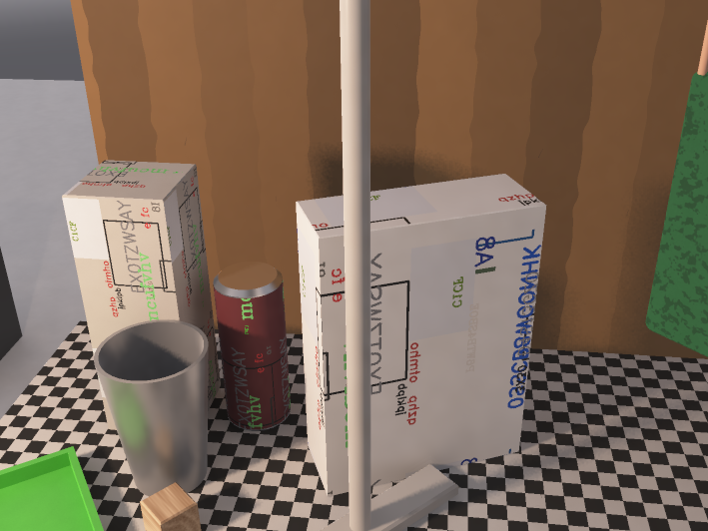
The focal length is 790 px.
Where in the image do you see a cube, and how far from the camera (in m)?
[171, 516], 0.530 m

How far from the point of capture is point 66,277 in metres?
2.766

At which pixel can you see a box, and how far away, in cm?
[423, 324], 53.5 cm

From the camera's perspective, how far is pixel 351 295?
0.449 metres

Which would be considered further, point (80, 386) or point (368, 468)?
point (80, 386)

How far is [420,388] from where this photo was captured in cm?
56.1

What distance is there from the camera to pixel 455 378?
1.858 feet

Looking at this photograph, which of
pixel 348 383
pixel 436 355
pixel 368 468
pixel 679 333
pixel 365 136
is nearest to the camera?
pixel 679 333

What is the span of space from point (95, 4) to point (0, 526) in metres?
0.486

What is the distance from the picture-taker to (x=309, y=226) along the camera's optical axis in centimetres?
50.1

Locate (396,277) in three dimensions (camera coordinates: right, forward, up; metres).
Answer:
(0.028, 0.511, -0.008)

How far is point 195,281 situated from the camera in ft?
2.023

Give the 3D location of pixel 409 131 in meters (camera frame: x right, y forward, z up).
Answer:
(0.056, 0.788, 0.135)

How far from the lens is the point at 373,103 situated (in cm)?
77.8

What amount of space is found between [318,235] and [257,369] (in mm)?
173

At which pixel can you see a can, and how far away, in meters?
(253,344), 0.602 meters

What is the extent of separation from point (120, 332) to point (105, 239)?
0.069 metres

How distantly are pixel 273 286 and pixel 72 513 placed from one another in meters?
0.216

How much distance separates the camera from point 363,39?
380mm

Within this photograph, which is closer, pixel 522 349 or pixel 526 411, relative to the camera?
pixel 522 349
